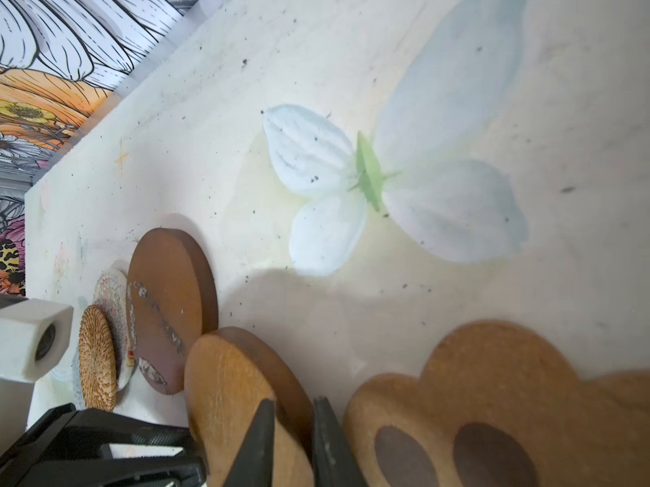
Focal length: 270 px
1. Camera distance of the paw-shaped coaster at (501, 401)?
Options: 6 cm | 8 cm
8 cm
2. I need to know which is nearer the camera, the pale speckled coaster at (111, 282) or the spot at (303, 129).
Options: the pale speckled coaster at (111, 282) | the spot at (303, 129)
the spot at (303, 129)
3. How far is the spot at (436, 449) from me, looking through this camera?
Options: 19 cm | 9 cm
9 cm
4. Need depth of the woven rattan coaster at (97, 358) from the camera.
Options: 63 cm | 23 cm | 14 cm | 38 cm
23 cm
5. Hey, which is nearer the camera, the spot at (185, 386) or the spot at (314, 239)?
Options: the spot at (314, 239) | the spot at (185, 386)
the spot at (314, 239)
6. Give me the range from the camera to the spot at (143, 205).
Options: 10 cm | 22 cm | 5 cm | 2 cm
22 cm
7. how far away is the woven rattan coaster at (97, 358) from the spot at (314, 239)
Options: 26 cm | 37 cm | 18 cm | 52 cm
26 cm
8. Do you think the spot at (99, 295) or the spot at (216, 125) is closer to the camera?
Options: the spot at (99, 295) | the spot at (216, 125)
the spot at (216, 125)
